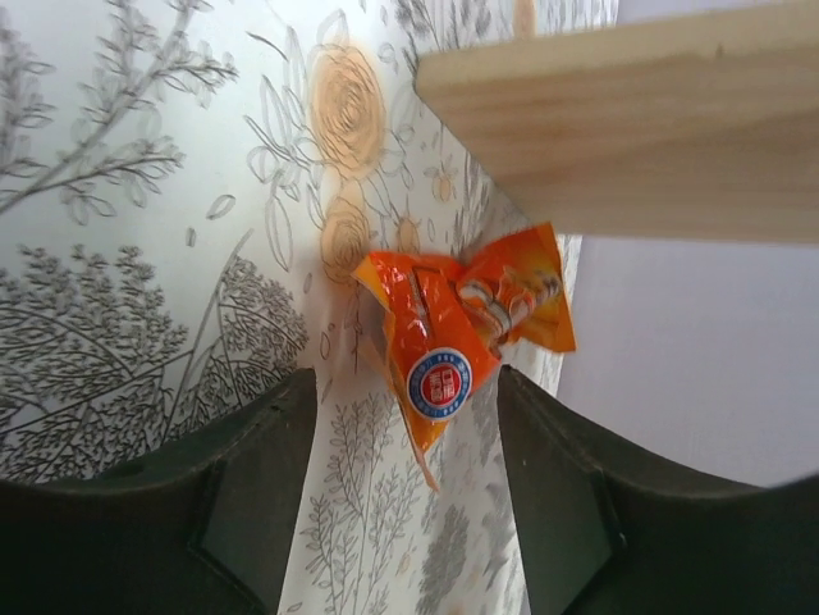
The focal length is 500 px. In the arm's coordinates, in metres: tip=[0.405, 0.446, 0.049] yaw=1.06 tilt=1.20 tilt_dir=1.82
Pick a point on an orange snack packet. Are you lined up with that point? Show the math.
Orange snack packet: pixel (451, 313)
Going straight down, the gripper lands at: (328, 365)
Gap right in the image ≈ 0.029 m
Gap up in the image ≈ 0.015 m
Image right, in the arm's axes = (cos(yaw), sin(yaw)) = (cos(1.06), sin(1.06)) = (0.489, 0.872)
Image up, in the arm's axes = (-sin(yaw), cos(yaw)) = (-0.872, 0.489)
Move = gap right × image right + gap up × image up = 0.029 × (0.489, 0.872) + 0.015 × (-0.872, 0.489) = (0.001, 0.033) m
Target = tip + move = (0.405, 0.446) + (0.001, 0.033) = (0.406, 0.479) m
Distance to move = √(0.001² + 0.033²) = 0.033 m
Lined up (within 0.02 m)? 0.033 ≥ 0.02, so no
